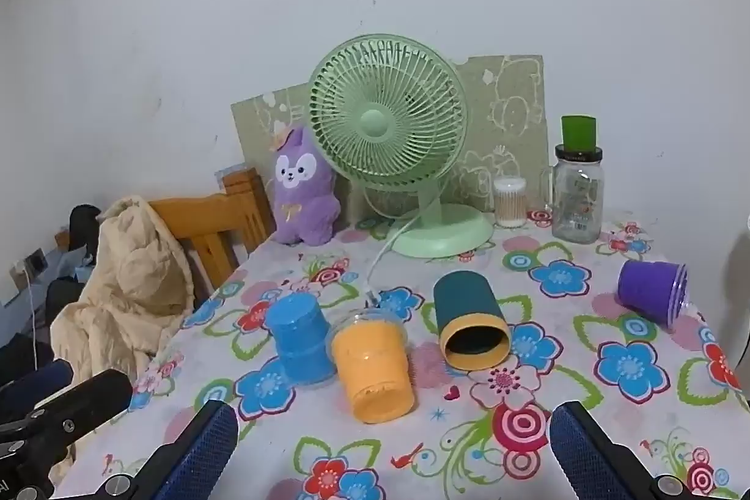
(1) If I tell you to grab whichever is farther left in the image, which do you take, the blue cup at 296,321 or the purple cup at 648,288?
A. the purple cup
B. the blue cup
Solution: B. the blue cup
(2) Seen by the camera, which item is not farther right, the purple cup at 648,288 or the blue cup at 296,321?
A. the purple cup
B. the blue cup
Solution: B. the blue cup
